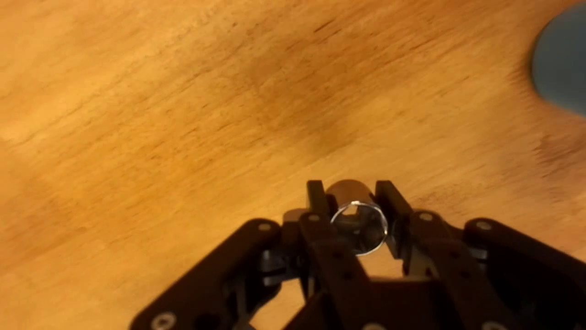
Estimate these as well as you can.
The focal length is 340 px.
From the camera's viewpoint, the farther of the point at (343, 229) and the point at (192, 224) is the point at (192, 224).
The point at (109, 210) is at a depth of 22.2cm.
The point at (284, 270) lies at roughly 11.8cm from the camera.
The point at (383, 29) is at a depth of 18.1cm.
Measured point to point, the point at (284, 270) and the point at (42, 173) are 18.9cm apart.
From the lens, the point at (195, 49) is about 18.9cm away.
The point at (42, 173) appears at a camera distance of 21.6cm.
